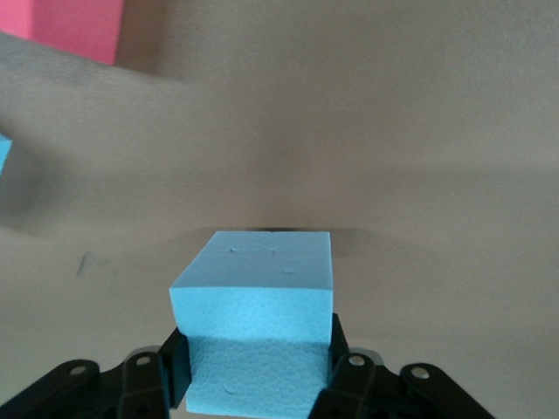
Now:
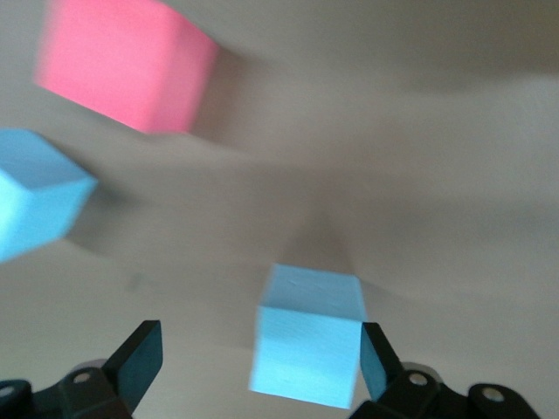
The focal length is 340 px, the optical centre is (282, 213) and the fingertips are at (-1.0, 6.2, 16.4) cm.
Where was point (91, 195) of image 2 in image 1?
[7, 161]
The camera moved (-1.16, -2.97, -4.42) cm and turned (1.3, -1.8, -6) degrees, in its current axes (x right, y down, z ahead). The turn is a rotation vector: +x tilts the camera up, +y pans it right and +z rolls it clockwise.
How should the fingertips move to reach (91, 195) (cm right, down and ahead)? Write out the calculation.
Match in image 1: (7, 161)
Lens distortion: small
Without the rotation = (7, 161) rotated by (-1.3, 1.8, 6) degrees = (32, 143)
Disparity in x = 32 - 91 = -59 px
Pixels from centre = 32 - 282 = -250 px
Depth = (focal length * move right - pixels from centre * move ahead) / disparity = (340 * (-1.16) - (-250) * (-4.42)) / (-59) = (-394.4 - 1105) / (-59) = -1499.4 / (-59) = 25.4 cm
Right of the camera ≈ -14.5 cm
Down from the camera ≈ -1.3 cm
Offset = (right, down, depth) - fingertips = (-14.5, -1.3, 25.4) - (-1.0, 6.2, 16.4) = (-13.5, -7.5, 9.0) cm
Between the fingers? no
